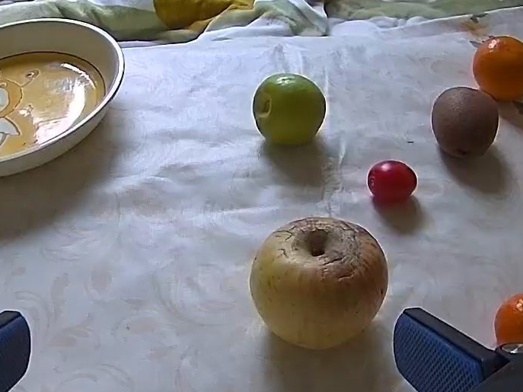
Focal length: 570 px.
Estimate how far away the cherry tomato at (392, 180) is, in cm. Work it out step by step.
Physical size ≈ 3.1 cm
Endpoints: (392, 160), (392, 206)
Size in the image = 206 − 160 = 46 px
Depth = focal length × physical size ÷ size in the image = 570 × 3.1 ÷ 46 = 38.4 cm
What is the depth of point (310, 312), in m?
0.264
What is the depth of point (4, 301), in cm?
32.6
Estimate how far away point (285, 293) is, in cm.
26.8
